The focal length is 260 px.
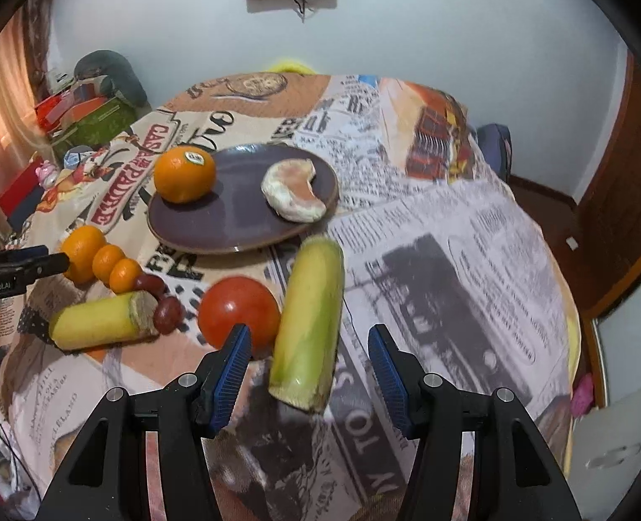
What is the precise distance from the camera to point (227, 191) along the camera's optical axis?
25.7 centimetres

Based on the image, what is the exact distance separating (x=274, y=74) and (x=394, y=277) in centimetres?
55.6

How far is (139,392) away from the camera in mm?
124

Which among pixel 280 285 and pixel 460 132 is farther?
pixel 460 132

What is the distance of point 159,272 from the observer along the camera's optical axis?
0.194 metres

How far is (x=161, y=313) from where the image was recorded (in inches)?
6.07

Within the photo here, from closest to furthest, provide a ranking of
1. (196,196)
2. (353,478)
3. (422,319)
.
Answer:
(353,478) < (422,319) < (196,196)

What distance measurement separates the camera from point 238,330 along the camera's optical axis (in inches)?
4.04

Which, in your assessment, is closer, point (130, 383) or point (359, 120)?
point (130, 383)

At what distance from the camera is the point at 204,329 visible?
0.137 meters

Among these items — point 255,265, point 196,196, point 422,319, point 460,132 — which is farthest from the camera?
point 460,132

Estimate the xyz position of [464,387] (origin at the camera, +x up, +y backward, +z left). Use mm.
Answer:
(-83, -137, -97)

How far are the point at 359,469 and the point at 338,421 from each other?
33 millimetres

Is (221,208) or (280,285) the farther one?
(221,208)

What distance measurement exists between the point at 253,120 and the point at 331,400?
0.426 meters

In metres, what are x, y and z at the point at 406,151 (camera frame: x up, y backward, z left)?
(0.144, -0.309, -0.115)

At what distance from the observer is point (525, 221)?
0.797 feet

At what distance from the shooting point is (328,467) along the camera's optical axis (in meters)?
0.112

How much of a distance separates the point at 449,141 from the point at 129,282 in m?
0.450

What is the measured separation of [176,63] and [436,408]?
1.624m

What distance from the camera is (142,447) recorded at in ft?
0.159

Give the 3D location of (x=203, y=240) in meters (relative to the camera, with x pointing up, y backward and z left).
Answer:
(0.017, -0.198, 0.096)

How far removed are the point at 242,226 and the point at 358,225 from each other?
0.340 ft
